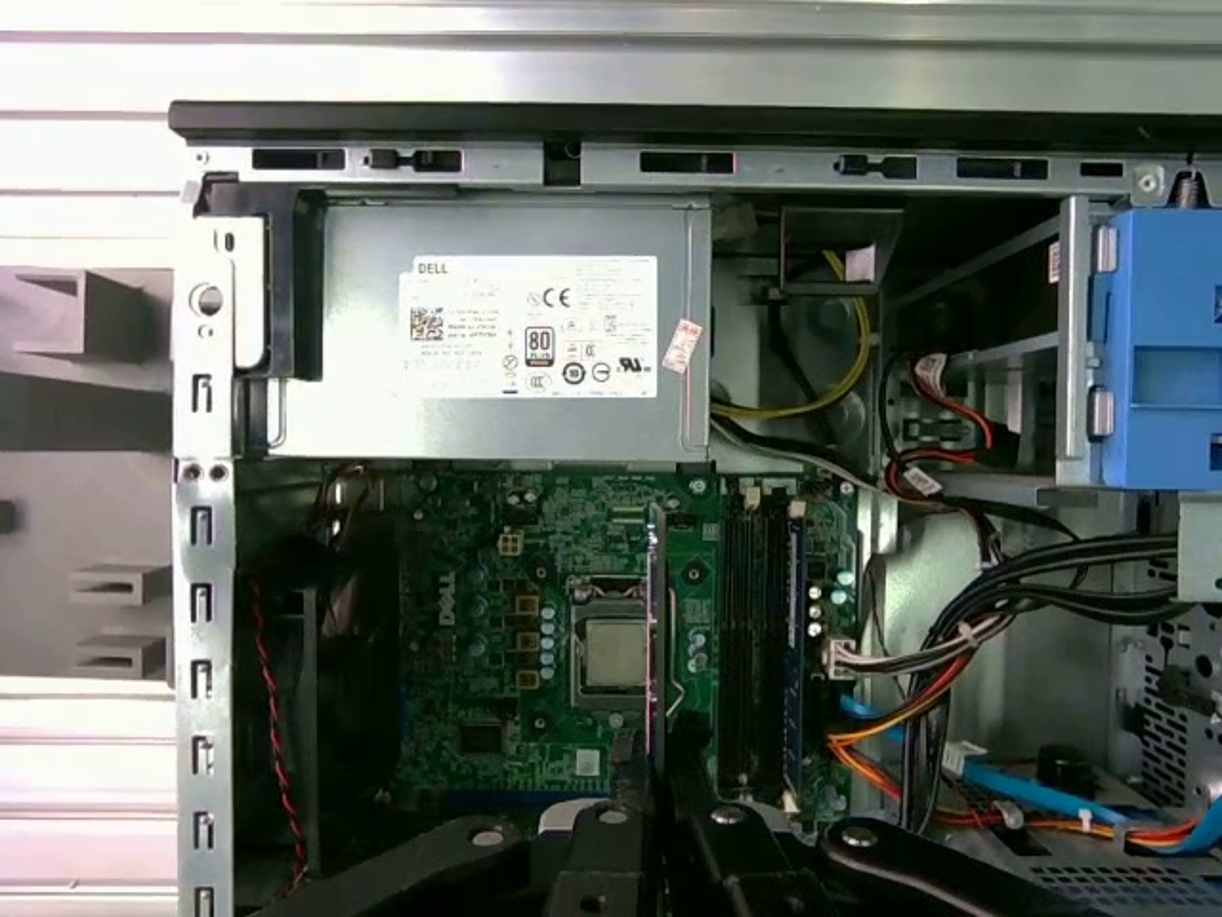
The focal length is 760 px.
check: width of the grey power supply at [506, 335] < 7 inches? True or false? True
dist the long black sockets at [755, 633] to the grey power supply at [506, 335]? ~210 millimeters
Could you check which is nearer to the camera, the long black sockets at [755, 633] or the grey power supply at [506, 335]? The grey power supply
